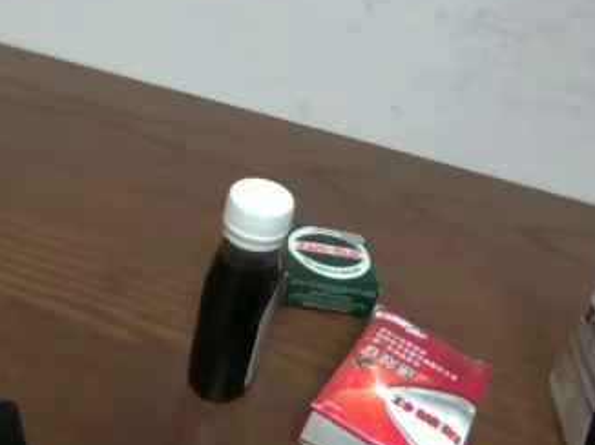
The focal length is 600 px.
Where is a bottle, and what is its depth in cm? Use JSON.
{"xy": [241, 285], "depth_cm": 26.4}
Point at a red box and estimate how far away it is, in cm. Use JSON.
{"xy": [387, 425], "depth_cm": 26.8}
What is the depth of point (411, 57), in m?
0.573
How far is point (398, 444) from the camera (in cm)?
26.3
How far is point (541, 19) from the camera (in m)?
0.537
